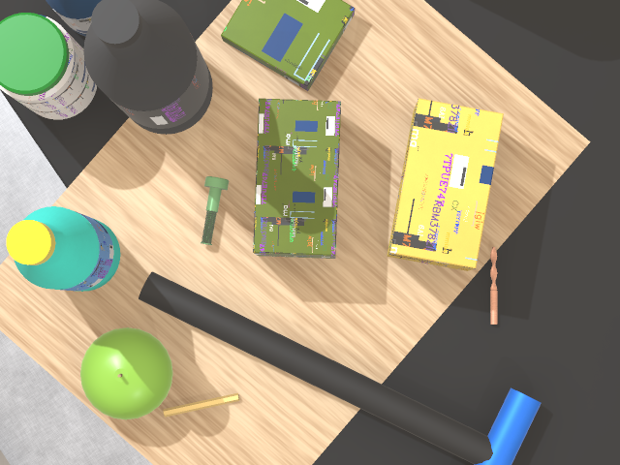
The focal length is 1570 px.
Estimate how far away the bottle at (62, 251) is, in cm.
111.9
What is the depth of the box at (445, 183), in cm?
120.5
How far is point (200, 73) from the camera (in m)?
1.161
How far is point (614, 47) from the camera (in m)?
1.277
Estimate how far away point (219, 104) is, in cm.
128.0
